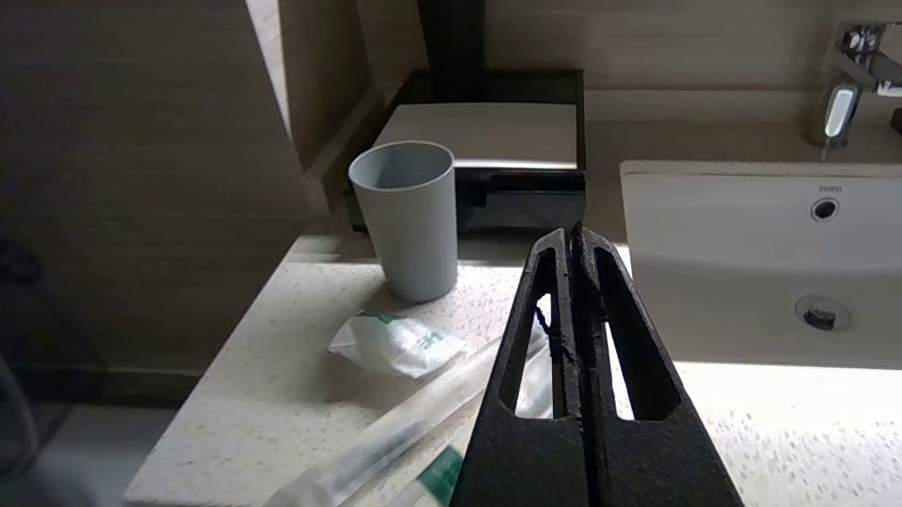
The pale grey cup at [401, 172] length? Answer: 4.9 inches
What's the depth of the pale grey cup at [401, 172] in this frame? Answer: 17.3 inches
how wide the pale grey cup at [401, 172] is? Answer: 2.6 inches
